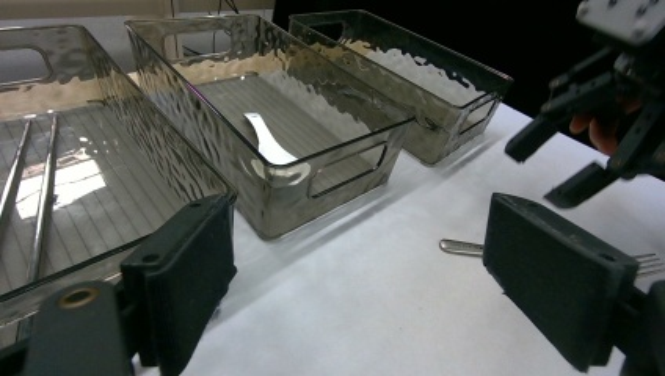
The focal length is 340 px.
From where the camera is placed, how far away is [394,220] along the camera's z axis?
1.006 ft

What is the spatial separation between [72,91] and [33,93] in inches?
1.14

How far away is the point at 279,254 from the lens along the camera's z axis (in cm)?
25.6

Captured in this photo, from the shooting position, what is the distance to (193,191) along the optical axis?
239 millimetres

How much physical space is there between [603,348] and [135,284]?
0.298 feet

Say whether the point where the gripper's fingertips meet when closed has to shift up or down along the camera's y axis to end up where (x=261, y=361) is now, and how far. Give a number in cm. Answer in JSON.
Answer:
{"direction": "down", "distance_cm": 9.4}

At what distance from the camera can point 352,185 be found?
29.3 cm

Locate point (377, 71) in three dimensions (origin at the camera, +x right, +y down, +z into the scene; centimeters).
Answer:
(4.9, -12.9, 37.3)

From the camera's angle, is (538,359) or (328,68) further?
(328,68)

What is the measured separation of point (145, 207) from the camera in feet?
0.852

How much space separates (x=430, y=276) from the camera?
267mm

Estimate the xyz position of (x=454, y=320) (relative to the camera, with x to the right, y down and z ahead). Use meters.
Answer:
(0.087, 0.094, 0.242)

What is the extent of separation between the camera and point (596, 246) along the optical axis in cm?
6.8

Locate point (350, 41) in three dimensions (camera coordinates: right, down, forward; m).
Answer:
(0.029, -0.240, 0.554)

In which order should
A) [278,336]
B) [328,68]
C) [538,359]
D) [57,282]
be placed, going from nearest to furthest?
1. [57,282]
2. [278,336]
3. [538,359]
4. [328,68]

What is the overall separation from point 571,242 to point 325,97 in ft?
1.089

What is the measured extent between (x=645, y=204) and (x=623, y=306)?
475 mm

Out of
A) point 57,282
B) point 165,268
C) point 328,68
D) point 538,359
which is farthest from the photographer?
point 328,68

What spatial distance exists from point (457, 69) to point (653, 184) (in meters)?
0.301

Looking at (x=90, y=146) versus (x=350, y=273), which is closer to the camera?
(x=350, y=273)

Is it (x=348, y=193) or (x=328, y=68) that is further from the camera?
(x=328, y=68)

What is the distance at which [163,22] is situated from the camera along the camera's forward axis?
1.152ft

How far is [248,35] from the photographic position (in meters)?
0.425

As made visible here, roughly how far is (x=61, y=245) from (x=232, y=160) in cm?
12.5

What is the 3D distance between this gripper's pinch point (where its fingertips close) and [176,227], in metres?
0.058

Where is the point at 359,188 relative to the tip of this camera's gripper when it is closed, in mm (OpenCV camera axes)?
(15, -7, 195)

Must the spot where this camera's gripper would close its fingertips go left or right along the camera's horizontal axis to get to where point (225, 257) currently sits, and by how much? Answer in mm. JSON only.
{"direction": "left", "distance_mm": 38}
